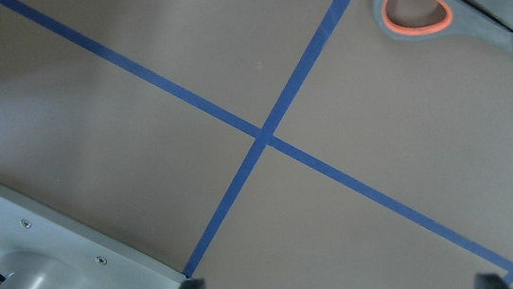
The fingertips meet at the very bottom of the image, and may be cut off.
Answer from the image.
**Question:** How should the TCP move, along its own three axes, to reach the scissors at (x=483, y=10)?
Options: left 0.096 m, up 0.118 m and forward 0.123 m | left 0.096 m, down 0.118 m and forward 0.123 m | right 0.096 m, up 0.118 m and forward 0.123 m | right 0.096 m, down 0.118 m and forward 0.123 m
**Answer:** right 0.096 m, up 0.118 m and forward 0.123 m

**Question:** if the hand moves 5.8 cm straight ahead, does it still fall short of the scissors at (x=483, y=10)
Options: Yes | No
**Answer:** Yes

